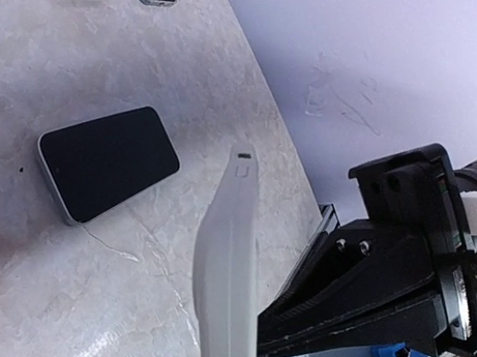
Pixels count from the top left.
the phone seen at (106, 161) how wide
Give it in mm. 69 millimetres.
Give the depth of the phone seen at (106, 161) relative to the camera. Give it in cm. 28 centimetres.
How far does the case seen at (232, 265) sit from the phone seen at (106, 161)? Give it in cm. 23 centimetres.
